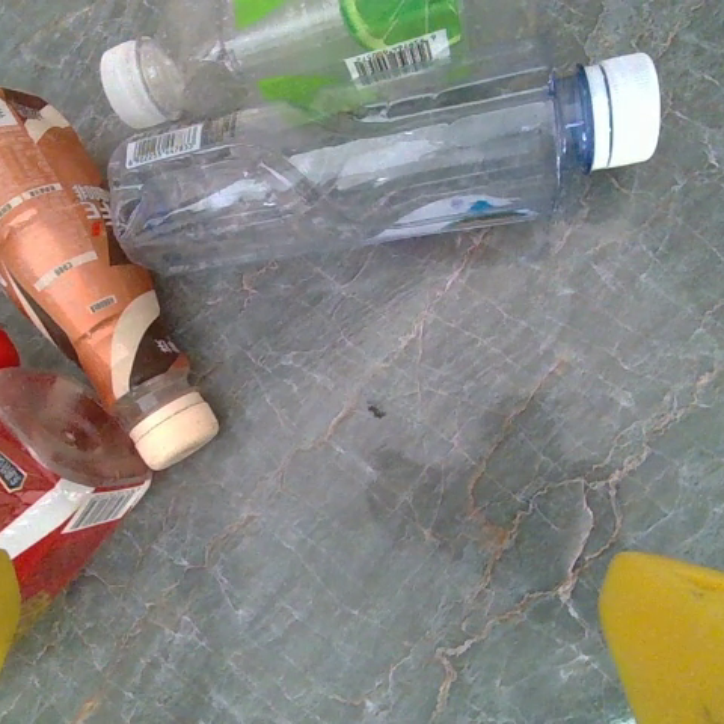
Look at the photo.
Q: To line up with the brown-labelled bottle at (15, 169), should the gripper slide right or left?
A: Left
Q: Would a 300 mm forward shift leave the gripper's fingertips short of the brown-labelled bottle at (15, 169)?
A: No
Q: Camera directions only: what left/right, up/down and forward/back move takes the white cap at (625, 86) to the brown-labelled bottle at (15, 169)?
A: 203 mm to the left, 7 mm down, 55 mm forward
